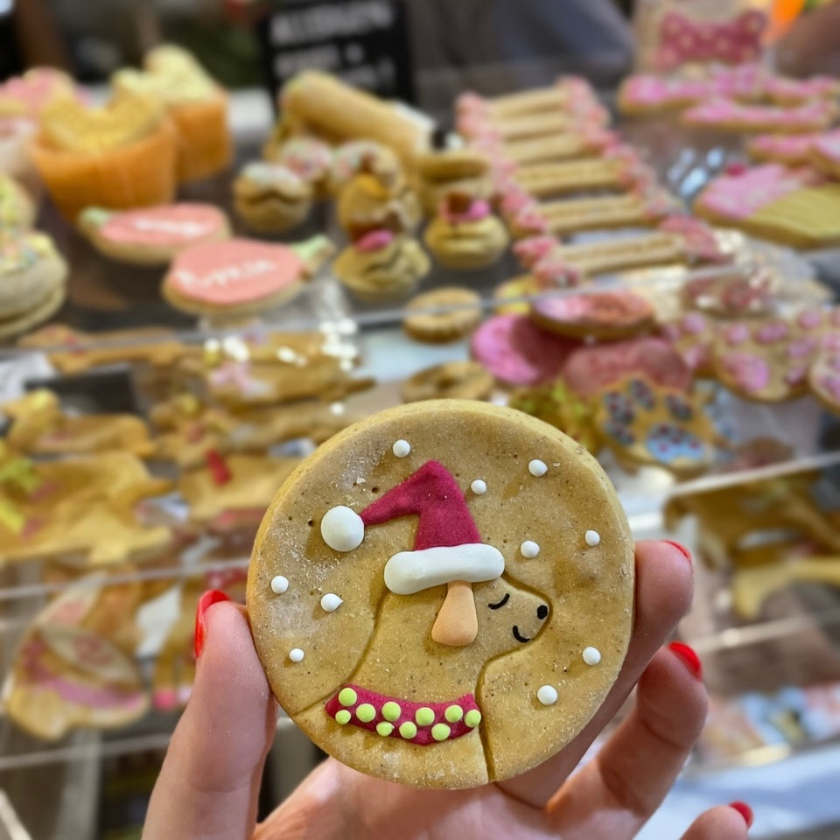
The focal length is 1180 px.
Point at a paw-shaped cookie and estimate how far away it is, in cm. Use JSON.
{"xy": [655, 426], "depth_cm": 45.4}
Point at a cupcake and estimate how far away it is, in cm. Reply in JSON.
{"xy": [107, 153], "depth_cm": 53.8}
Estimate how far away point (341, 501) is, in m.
0.32
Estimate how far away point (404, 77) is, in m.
0.63
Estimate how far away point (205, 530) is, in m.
0.46
